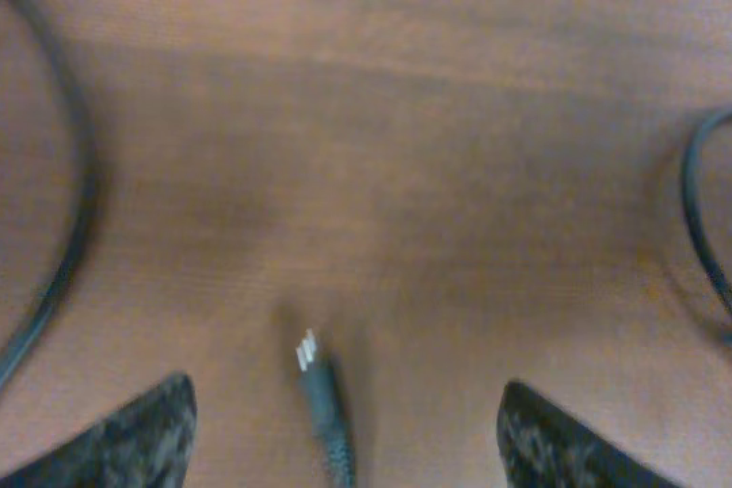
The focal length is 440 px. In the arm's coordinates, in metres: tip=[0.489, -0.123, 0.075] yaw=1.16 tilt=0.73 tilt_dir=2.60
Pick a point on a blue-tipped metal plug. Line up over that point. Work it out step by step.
Blue-tipped metal plug: at (330, 422)
Spot straight below the gripper: (327, 385)
Error right in the image: about 0.002 m
Error up in the image: about -0.014 m
Image right, in the arm's axes = (cos(yaw), sin(yaw)) = (cos(1.16), sin(1.16)) = (0.399, 0.917)
Image up, in the arm's axes = (-sin(yaw), cos(yaw)) = (-0.917, 0.399)
Move = error right * image right + error up * image up = 0.002 * (0.399, 0.917) + (-0.014) * (-0.917, 0.399) = (0.014, -0.004) m
Target = tip + move = (0.489, -0.123) + (0.014, -0.004) = (0.503, -0.127) m
Distance to move = sqrt(0.014^2 + (-0.004)^2) = 0.015 m
Lined up to begin with (within 0.02 m)? 0.015 < 0.02, so yes
